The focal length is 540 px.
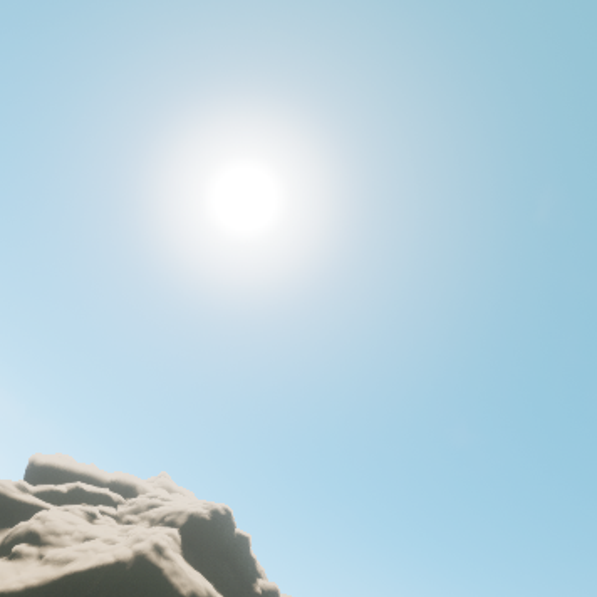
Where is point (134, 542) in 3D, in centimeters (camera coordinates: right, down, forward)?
(-1419, 2101, 4212)

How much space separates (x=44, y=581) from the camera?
3419 centimetres

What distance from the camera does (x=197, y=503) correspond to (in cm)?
5581

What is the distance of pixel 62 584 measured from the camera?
114 feet

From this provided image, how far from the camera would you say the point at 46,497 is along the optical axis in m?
50.5

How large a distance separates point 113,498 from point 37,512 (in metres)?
10.9

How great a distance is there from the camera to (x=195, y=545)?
166 ft

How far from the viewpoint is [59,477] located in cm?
6381

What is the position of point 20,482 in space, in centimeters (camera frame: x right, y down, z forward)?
(-2853, 1863, 4903)

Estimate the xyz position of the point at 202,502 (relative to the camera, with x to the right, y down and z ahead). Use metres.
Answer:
(-11.08, 23.01, 56.96)

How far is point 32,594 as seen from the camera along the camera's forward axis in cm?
3315

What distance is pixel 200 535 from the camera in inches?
2042

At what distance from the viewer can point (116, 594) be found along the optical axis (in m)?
36.4
